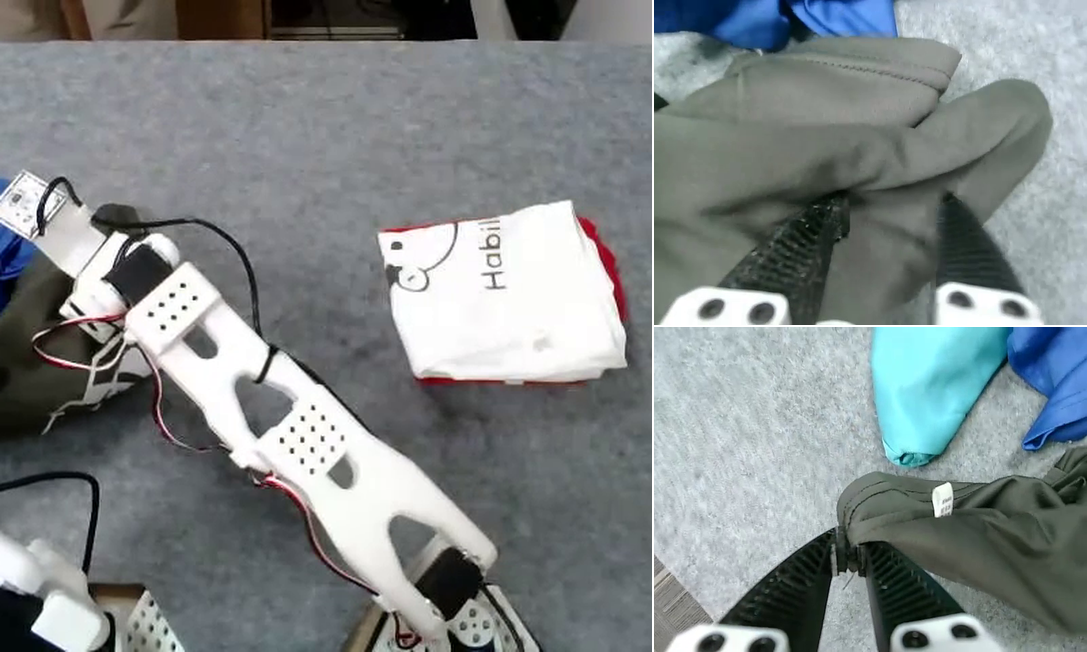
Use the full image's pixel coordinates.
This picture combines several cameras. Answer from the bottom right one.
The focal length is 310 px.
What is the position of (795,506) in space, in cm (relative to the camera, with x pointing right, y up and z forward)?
(-5.2, -1.6, 24.3)

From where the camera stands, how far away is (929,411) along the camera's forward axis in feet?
0.667

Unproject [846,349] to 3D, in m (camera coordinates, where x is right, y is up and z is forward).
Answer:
(-0.011, 0.101, 0.229)

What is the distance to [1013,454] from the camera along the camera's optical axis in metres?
0.221

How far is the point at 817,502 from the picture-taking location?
0.789ft

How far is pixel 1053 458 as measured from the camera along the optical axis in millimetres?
217

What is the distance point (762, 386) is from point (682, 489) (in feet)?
0.351

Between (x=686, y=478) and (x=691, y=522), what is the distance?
36mm

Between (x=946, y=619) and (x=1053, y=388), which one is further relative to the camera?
(x=1053, y=388)

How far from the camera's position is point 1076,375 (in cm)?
18.8

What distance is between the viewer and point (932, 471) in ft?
0.751

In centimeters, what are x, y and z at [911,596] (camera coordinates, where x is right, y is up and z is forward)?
(1.4, -3.2, 8.9)

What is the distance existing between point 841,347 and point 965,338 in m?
0.089

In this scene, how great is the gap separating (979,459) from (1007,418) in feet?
0.112

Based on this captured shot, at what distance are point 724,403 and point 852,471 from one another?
0.375ft

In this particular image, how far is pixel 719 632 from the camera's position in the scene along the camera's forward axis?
0.240ft

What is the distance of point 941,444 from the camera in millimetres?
211

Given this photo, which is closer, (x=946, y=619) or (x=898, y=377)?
(x=946, y=619)

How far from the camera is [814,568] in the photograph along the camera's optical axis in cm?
10.3

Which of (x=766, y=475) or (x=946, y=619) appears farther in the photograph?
(x=766, y=475)

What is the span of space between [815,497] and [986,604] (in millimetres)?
150
